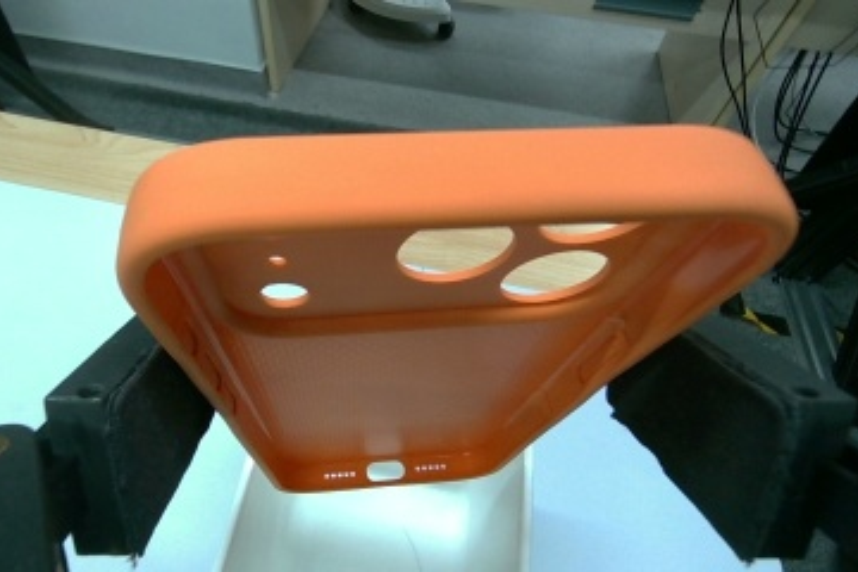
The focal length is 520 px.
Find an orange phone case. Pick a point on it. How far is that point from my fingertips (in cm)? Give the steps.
Where the fingertips would meet: at (407, 315), depth ≈ 11.2 cm
Orange phone case: at (299, 327), depth ≈ 7.7 cm
Ahead = object depth − fingertip depth = 7.7 − 11.2 = -3.5 cm
Right of the fingertips ≈ -1.9 cm
Down from the fingertips ≈ 0.0 cm
Total distance = √(ahead² + right² + down²) = √((-3.5)² + (-1.9)² + 0.0²) = 4.0 cm
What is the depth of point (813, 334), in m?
1.06
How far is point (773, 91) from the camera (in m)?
1.36
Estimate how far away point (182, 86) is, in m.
1.51
